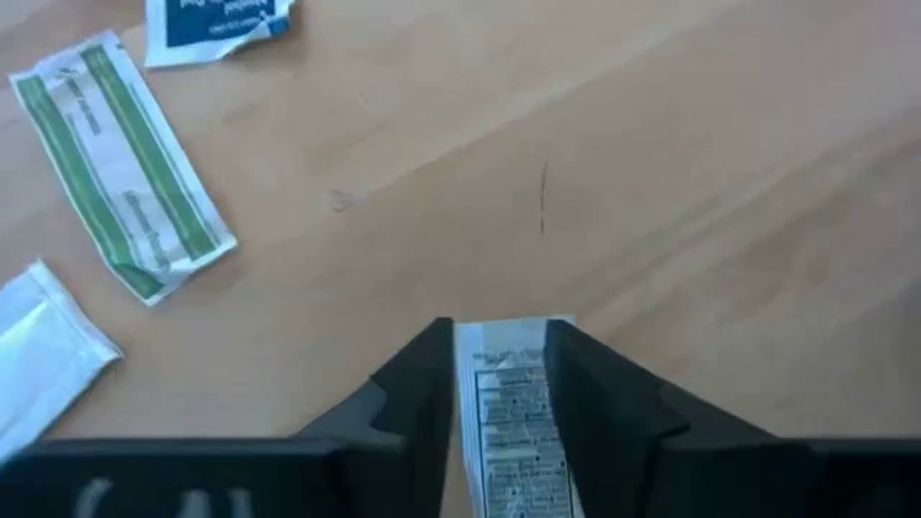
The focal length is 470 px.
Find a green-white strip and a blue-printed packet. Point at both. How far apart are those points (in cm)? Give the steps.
Green-white strip: at (124, 164), depth: about 13.5 cm
Blue-printed packet: at (216, 22), depth: about 14.2 cm
Gap in the image plane: about 5.1 cm
Depth gap = 14.2 - 13.5 = 0.7 cm
Total distance = sqrt(gap in the image plane^2 + depth gap^2) = sqrt(5.1^2 + 0.7^2) = 5.1 cm
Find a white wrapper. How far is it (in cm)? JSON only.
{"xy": [42, 359], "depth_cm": 12.5}
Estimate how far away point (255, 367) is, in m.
0.124
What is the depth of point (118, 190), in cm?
13.3
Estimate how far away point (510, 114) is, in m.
0.133
